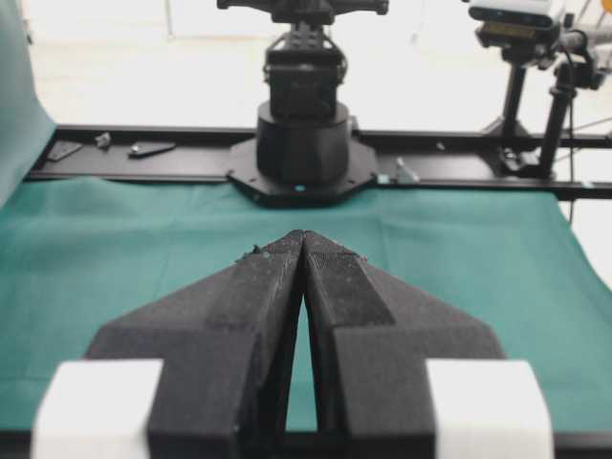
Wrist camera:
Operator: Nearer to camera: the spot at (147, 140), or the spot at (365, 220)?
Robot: The spot at (365, 220).
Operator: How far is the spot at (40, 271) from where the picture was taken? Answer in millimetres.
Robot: Approx. 537 mm.
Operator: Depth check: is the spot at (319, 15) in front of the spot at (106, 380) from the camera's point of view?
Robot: No.
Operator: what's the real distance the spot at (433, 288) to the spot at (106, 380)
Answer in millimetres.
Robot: Approx. 523 mm.
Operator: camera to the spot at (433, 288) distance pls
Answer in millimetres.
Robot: Approx. 555 mm.
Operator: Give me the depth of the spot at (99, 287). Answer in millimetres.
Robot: Approx. 527 mm.
